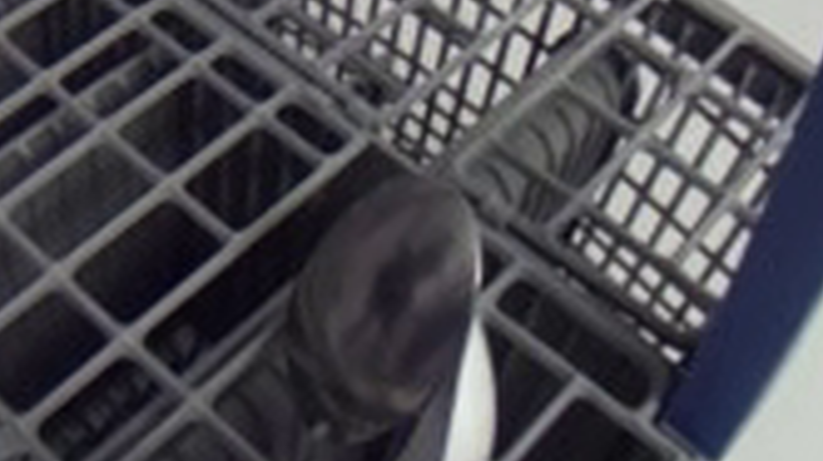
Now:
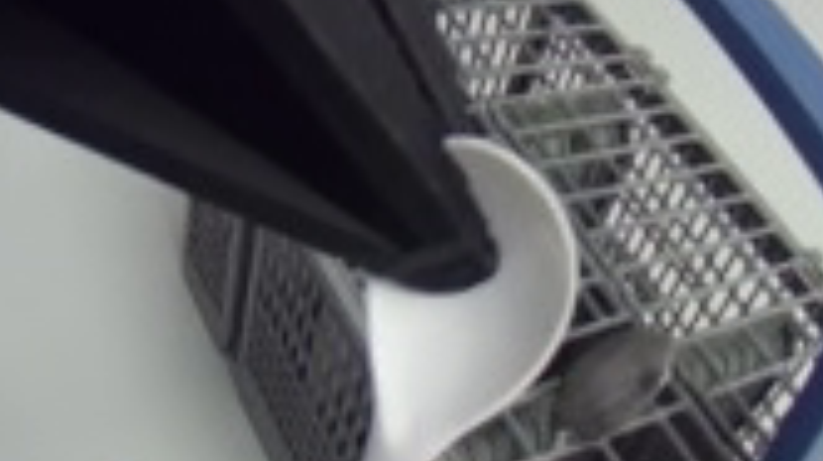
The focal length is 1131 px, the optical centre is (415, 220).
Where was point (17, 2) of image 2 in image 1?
out of view
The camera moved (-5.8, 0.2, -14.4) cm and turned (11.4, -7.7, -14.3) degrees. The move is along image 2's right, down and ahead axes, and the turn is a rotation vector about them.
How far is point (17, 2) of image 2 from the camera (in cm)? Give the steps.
Same point in image 1: out of view, so can't triangulate
Depth by eye ≈ 14.2 cm
